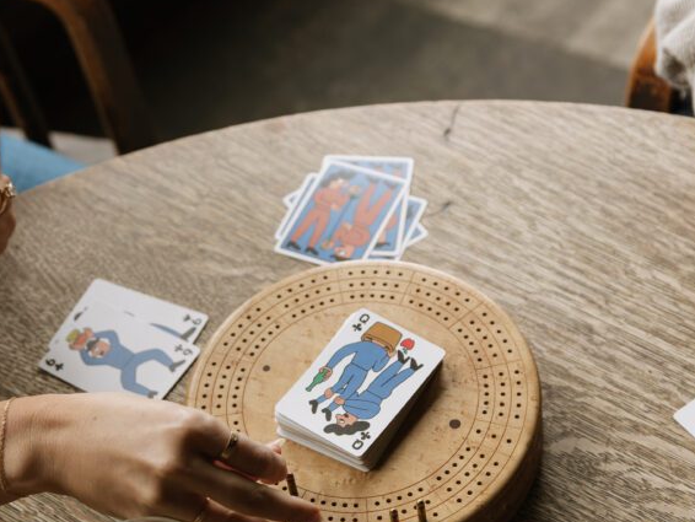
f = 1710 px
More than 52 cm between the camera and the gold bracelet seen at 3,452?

yes

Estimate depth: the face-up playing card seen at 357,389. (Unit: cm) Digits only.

101.6

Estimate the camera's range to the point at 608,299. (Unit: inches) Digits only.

43.0

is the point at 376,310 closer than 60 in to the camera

yes

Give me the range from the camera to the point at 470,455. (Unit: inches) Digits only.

39.1

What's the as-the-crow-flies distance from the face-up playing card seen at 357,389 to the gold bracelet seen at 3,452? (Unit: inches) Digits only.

8.4

